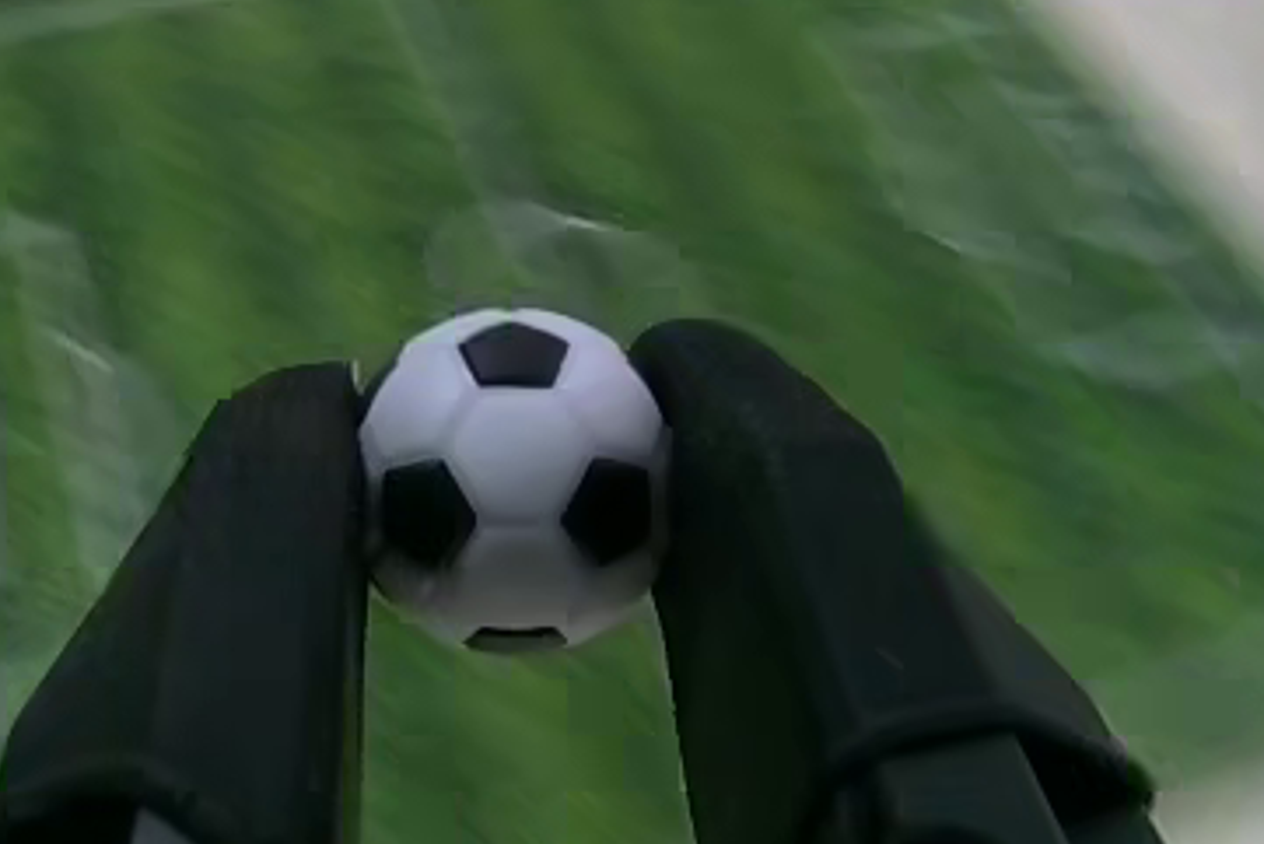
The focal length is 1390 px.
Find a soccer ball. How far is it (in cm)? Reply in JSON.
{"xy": [512, 429], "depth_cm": 8.6}
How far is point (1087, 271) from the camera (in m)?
0.238
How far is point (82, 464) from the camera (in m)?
0.198
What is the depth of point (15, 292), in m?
0.219
